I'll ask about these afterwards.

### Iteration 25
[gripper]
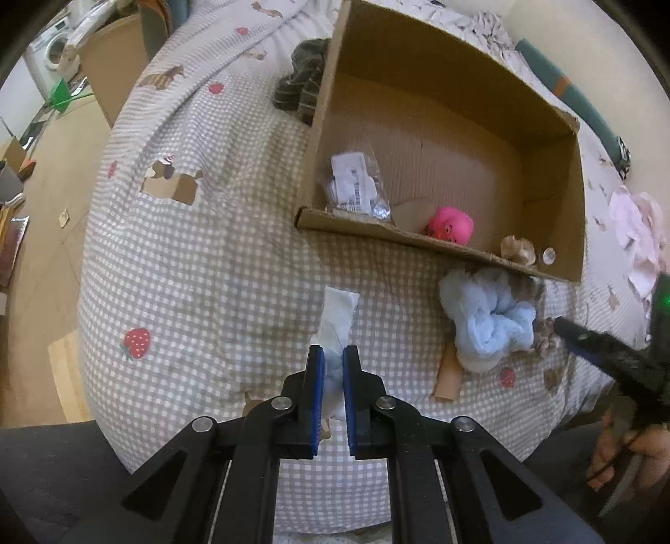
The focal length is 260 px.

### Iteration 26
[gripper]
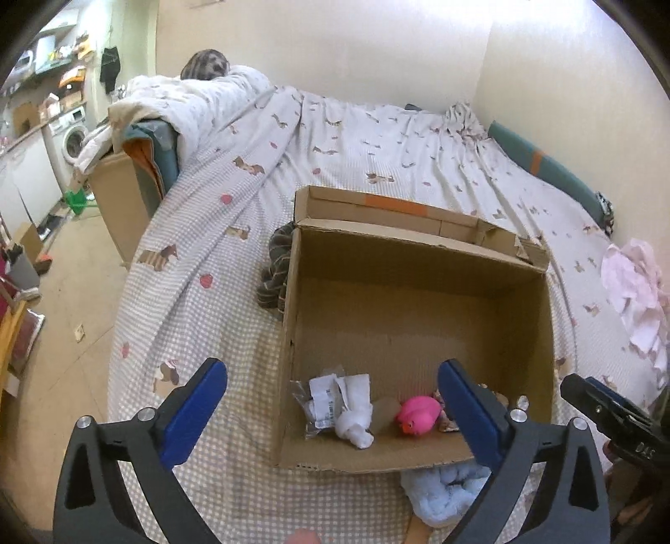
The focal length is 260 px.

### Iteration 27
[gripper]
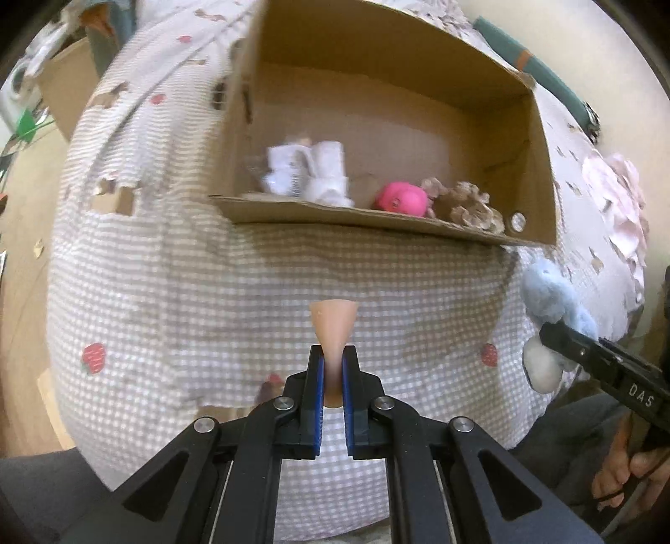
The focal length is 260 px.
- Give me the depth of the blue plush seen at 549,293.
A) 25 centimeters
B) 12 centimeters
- B
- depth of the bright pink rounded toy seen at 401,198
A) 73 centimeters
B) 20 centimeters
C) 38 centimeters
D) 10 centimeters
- B
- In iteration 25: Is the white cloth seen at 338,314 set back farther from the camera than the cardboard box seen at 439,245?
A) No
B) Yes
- A
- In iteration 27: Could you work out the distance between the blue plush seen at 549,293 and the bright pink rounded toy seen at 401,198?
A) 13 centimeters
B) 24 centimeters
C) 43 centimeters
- A
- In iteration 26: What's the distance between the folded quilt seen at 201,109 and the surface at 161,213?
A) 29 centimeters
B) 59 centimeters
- A
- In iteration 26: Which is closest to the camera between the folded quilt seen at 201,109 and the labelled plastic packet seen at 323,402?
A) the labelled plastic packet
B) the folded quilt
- A
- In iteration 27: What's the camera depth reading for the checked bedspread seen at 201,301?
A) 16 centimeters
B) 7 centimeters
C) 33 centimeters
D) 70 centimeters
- A
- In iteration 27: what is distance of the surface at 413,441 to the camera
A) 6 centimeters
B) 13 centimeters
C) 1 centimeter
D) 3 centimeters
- A
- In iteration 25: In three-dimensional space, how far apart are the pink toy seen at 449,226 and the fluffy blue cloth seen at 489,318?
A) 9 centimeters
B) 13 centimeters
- A
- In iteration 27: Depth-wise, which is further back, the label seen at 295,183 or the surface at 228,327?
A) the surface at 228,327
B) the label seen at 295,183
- B
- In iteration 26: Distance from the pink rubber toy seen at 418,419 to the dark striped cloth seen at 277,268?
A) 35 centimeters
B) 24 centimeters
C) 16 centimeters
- B
